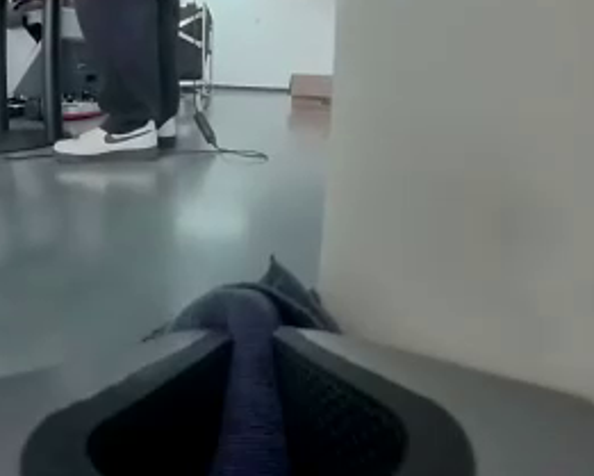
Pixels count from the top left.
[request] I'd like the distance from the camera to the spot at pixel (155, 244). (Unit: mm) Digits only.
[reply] 499
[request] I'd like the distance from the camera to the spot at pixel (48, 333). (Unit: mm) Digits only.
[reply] 293
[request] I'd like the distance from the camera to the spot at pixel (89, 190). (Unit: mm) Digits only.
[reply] 664
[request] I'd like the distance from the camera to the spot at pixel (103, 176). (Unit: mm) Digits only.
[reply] 758
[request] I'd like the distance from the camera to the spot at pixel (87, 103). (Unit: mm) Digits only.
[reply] 1642
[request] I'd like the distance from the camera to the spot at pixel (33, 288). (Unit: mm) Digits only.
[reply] 347
